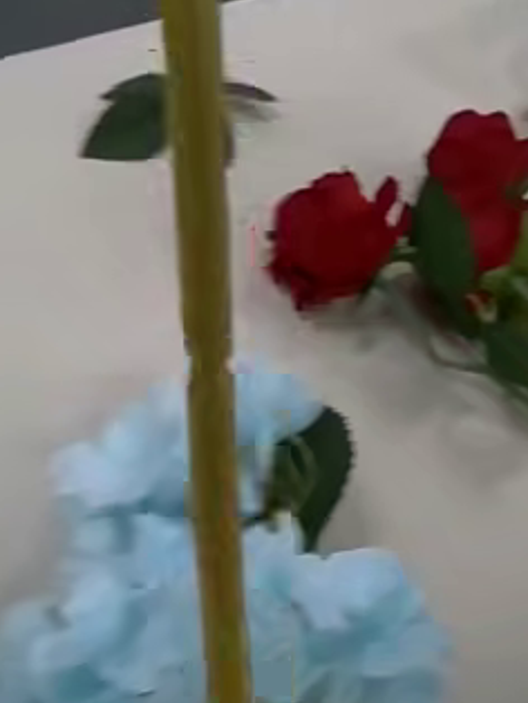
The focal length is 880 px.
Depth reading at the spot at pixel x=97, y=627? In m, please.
About 0.257 metres.
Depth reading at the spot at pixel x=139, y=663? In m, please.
About 0.247 metres.
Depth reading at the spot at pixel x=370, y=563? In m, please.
About 0.308 metres.
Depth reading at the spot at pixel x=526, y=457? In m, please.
About 0.504 metres.
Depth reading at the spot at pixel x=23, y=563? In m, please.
About 0.367 metres.
